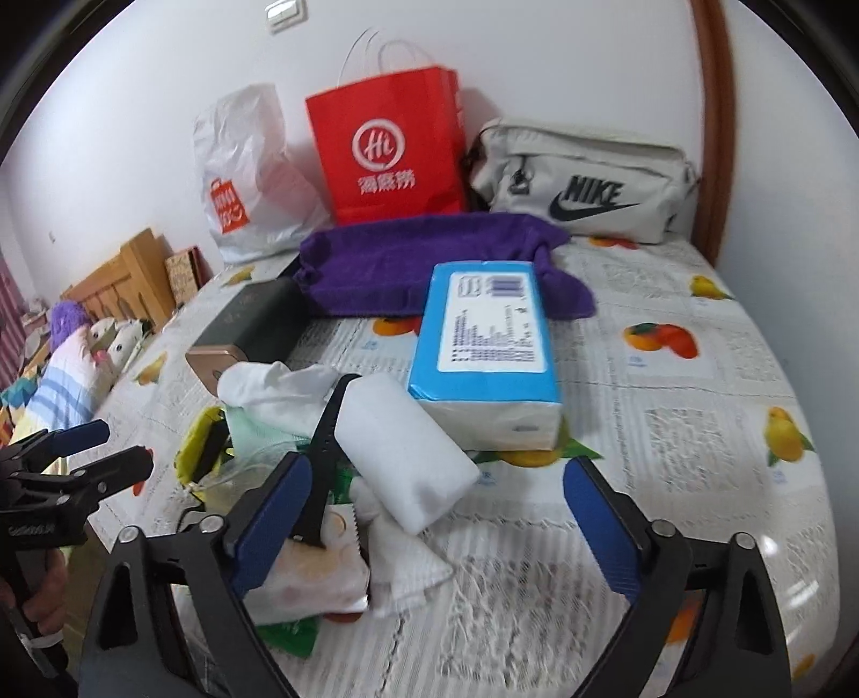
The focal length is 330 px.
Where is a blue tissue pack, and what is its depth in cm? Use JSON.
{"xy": [481, 374], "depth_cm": 18.8}
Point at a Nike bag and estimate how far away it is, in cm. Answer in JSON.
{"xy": [589, 182], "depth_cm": 38.5}
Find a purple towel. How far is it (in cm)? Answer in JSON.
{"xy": [362, 270], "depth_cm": 42.4}
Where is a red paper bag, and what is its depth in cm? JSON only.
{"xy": [389, 134], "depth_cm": 41.0}
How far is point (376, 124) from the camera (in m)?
0.399
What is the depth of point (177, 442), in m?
0.246
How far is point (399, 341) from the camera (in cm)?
31.2
